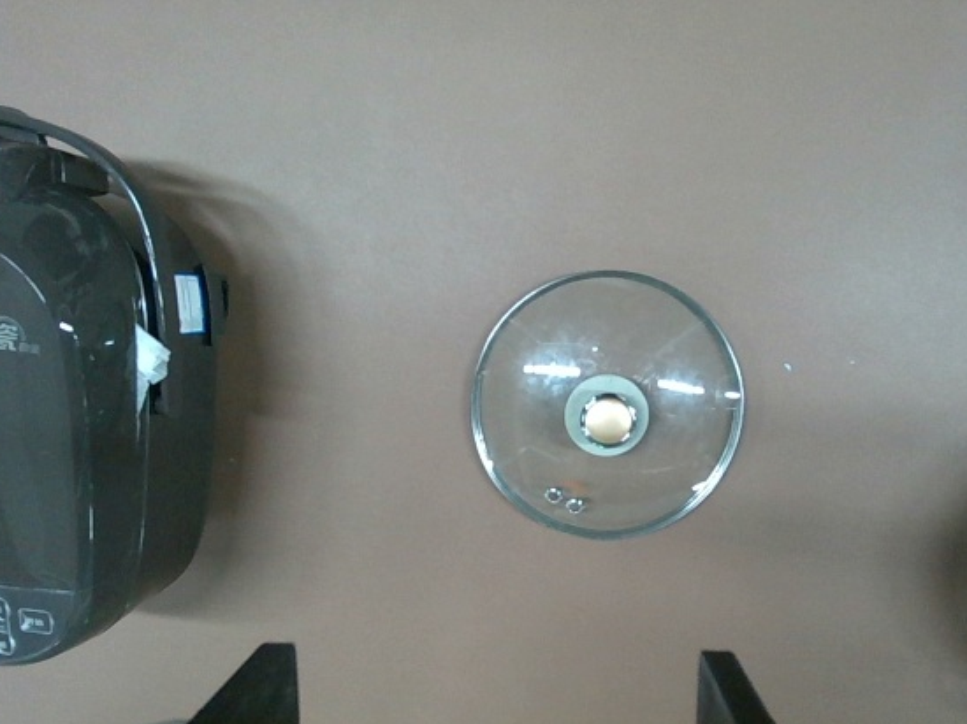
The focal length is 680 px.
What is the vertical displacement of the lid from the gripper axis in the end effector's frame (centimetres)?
5.0 up
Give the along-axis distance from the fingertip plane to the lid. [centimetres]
39.9
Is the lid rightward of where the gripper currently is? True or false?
true
